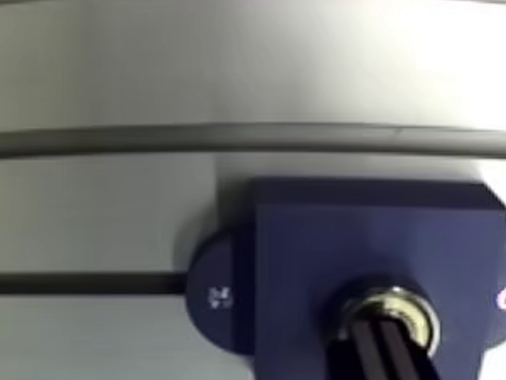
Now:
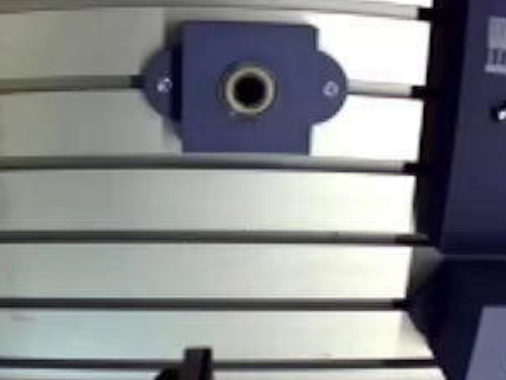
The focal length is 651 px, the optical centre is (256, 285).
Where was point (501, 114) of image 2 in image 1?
out of view
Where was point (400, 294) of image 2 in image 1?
out of view
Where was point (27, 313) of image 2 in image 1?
out of view
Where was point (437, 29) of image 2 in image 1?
out of view
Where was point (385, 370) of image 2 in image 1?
out of view
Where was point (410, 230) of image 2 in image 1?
out of view
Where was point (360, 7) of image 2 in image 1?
out of view
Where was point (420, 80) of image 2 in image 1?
out of view
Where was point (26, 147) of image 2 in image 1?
out of view
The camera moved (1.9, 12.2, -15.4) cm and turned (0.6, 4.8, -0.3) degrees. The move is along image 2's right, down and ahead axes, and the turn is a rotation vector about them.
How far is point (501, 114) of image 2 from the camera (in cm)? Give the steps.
In image 1: out of view, so can't triangulate
Depth ~ 37.6 cm
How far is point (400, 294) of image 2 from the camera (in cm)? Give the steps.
In image 1: out of view, so can't triangulate
Depth ~ 44.6 cm
